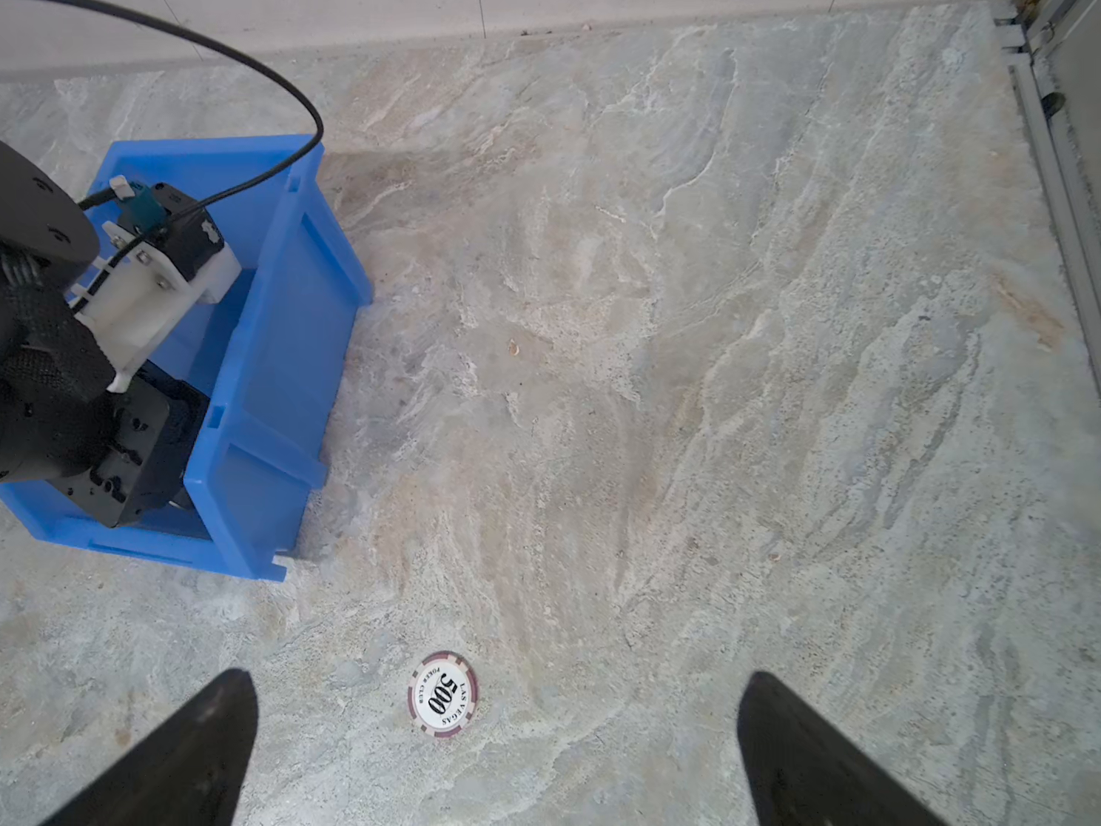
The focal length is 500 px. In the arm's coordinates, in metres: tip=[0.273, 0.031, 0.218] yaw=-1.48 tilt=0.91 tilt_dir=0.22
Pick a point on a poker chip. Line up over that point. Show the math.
Poker chip: pixel (440, 682)
Spot straight below the gripper: (558, 655)
Error right in the image ≈ -0.068 m
Error up in the image ≈ -0.014 m
Image right, in the arm's axes = (cos(yaw), sin(yaw)) = (cos(-1.48), sin(-1.48)) = (0.091, -0.996)
Image up, in the arm's axes = (-sin(yaw), cos(yaw)) = (0.996, 0.091)
Move = error right × image right + error up × image up = -0.068 × (0.091, -0.996) + (-0.014) × (0.996, 0.091) = (-0.020, 0.066) m
New position = tip + move = (0.273, 0.031) + (-0.020, 0.066) = (0.253, 0.097) m
Length of the move = √((-0.020)² + 0.066²) = 0.069 m
Already lined up (within 0.02 m)? 0.069 ≥ 0.02, so no
